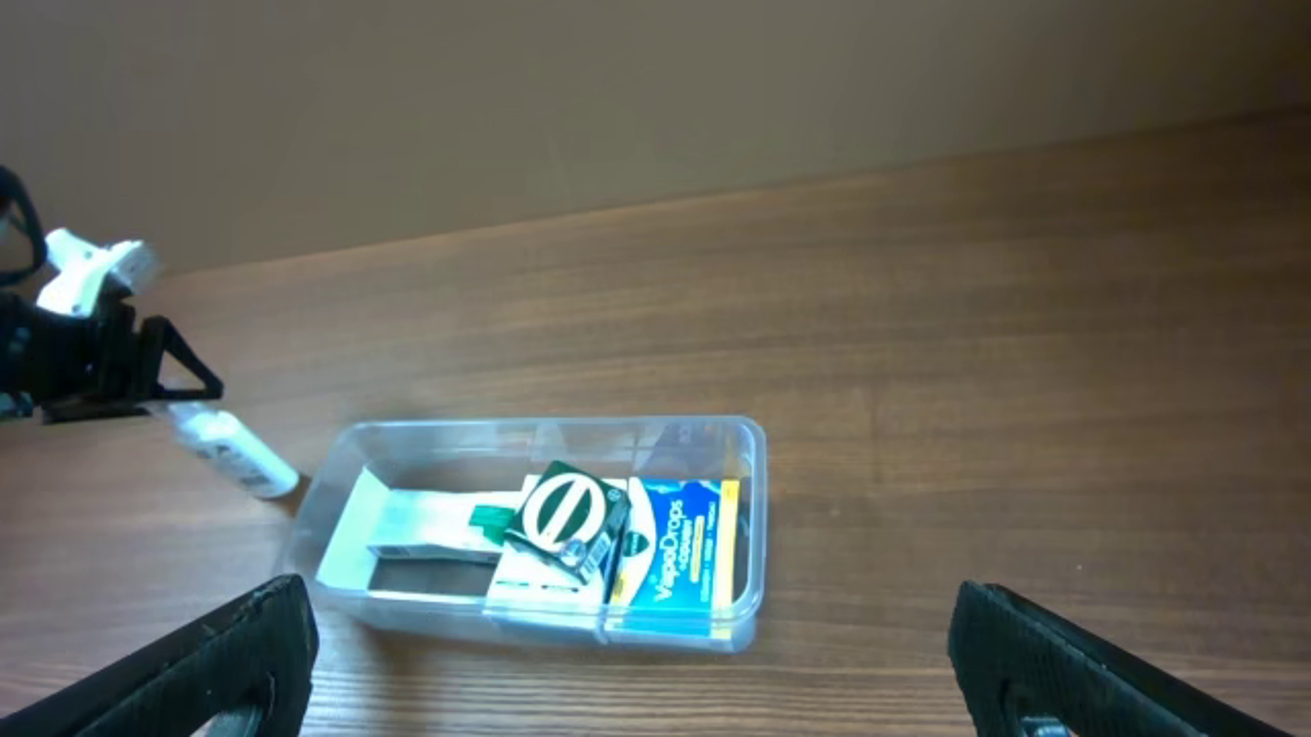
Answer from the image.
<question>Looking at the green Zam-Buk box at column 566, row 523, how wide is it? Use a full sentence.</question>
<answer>The green Zam-Buk box at column 566, row 523 is roughly 0.067 m across.</answer>
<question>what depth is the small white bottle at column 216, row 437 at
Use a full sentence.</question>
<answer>The range from the camera to the small white bottle at column 216, row 437 is 0.532 m.</answer>
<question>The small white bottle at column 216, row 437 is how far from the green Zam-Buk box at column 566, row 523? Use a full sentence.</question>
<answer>The segment joining the green Zam-Buk box at column 566, row 523 and the small white bottle at column 216, row 437 has a length of 0.315 m.</answer>
